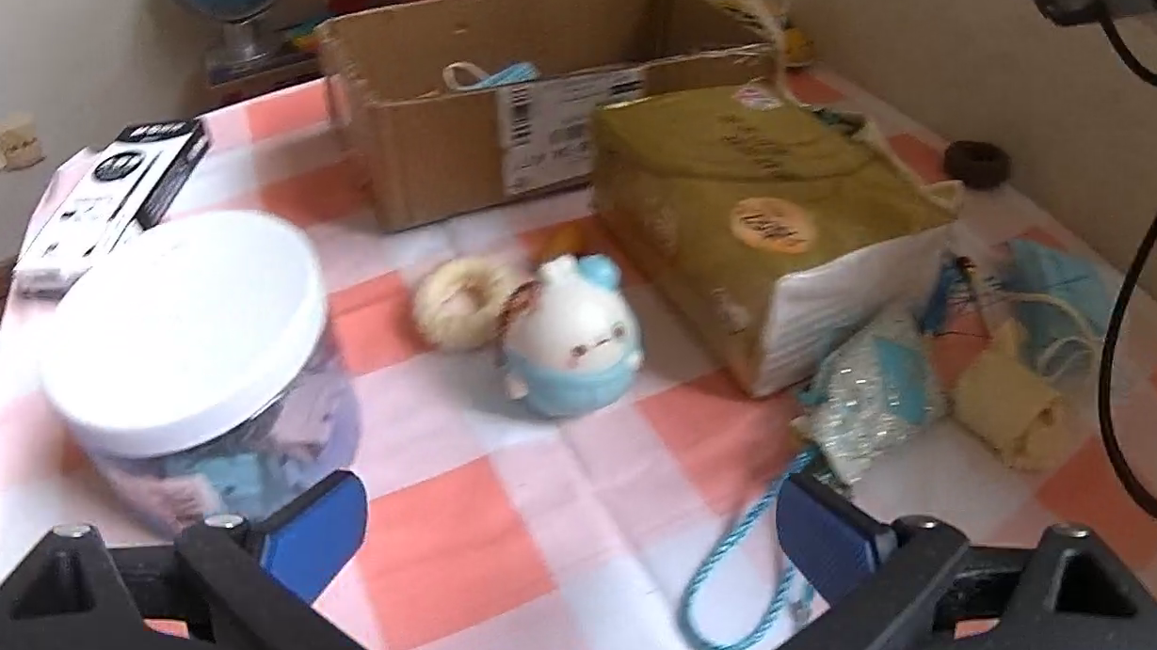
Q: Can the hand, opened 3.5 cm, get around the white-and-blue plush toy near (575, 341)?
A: no
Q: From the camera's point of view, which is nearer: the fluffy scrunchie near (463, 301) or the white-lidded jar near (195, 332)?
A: white-lidded jar
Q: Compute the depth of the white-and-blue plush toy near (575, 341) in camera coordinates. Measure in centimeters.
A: 22.2
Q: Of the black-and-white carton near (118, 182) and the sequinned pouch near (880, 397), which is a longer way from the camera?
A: black-and-white carton
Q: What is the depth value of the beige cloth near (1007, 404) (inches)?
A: 8.7
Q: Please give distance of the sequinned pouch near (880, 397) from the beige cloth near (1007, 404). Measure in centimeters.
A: 5.5
